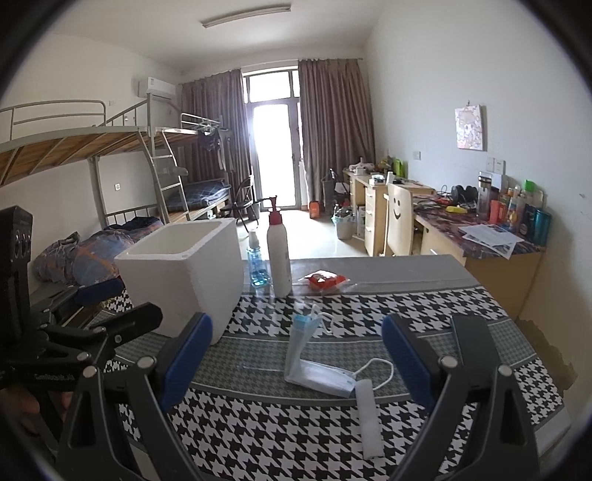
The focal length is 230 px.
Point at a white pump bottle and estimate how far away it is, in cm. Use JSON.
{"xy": [278, 255], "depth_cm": 41.8}
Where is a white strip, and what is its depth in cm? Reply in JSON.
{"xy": [367, 418], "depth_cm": 19.9}
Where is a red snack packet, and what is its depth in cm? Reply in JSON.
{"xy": [326, 279], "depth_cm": 46.1}
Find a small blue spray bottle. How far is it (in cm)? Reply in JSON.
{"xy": [256, 266], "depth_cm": 48.0}
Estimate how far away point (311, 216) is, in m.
3.56
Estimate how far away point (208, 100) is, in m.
3.17
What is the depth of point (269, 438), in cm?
19.3
